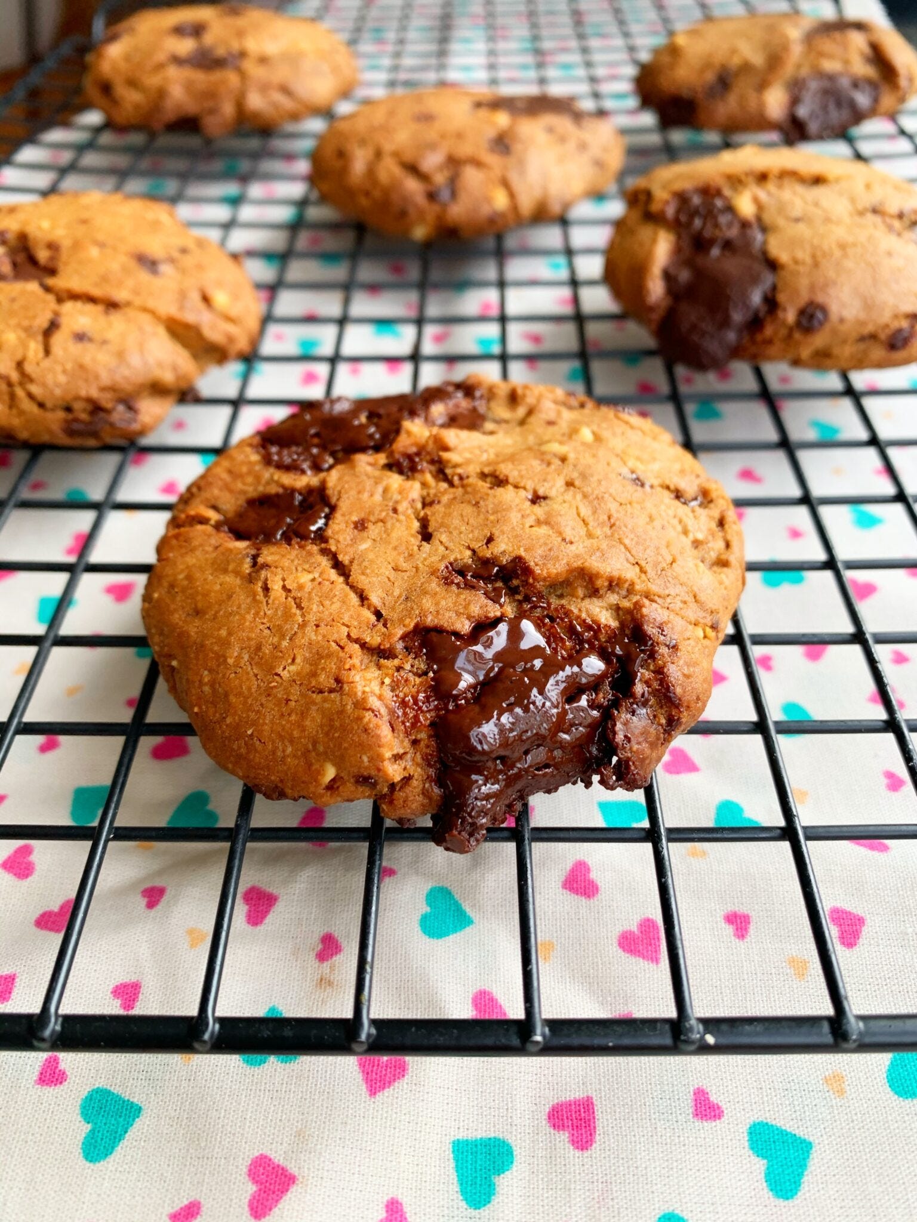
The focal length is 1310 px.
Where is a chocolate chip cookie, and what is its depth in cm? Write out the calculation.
Pixel: (446, 601)
Edge pixels: (148, 630), (740, 572)
Span in pixels = √((740 − 148)² + (630 − 572)²) = 595 px
Physical span ≈ 8.8 cm
Depth = focal length × physical span ÷ span in pixels = 1310 × 8.8 ÷ 595 = 19.4 cm
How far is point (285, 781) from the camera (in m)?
0.184
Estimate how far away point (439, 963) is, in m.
0.195
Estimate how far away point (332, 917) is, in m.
0.199
